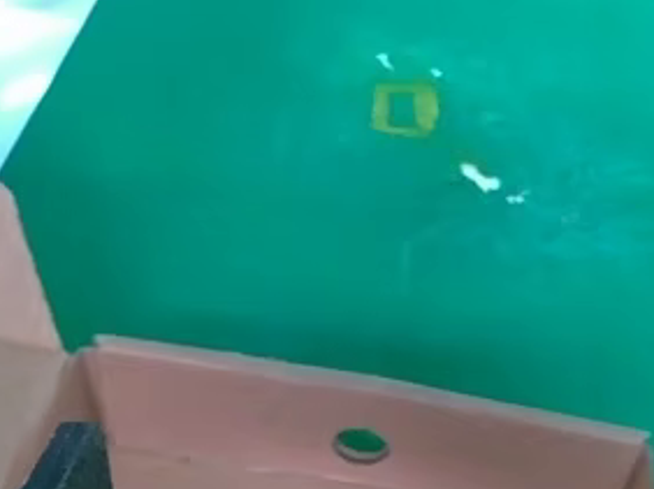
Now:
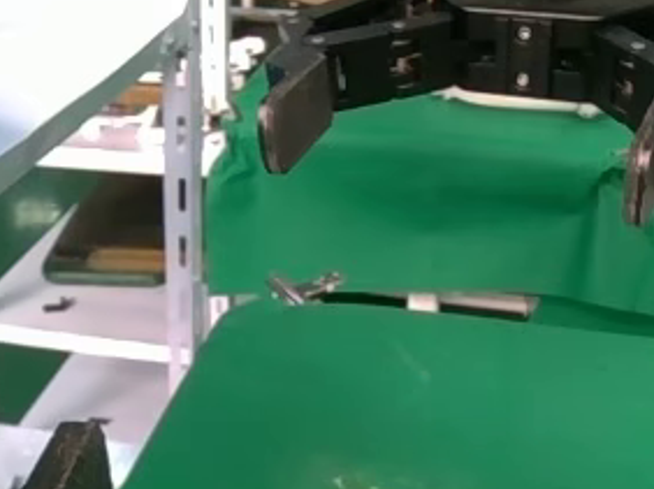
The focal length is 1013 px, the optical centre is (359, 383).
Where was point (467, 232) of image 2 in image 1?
out of view
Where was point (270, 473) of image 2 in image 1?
[285, 43]
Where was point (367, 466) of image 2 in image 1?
[424, 40]
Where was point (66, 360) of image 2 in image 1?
out of view
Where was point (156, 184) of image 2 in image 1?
out of view
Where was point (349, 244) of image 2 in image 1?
out of view
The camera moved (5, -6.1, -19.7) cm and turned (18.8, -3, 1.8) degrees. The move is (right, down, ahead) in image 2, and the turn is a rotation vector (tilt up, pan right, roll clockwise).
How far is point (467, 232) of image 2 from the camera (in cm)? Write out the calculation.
Same point in image 1: out of view, so can't triangulate
Depth ≈ 123.8 cm
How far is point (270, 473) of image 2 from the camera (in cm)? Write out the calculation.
Same point in image 1: (285, 43)
Lens distortion: small
Without the rotation = (285, 43) rotated by (-18.8, 3, -1.8) degrees = (336, 389)
Parallax in y = 389 - 473 = -84 px
Pixels from centre = 389 - 383 = 6 px
Depth = (focal length * move down - pixels from centre * move ahead) / parallax = (1013 * (-6.1) - 6 * (-19.7)) / (-84) = (-6179.3 - (-118.2)) / (-84) = -6061.1 / (-84) = 72.2 cm
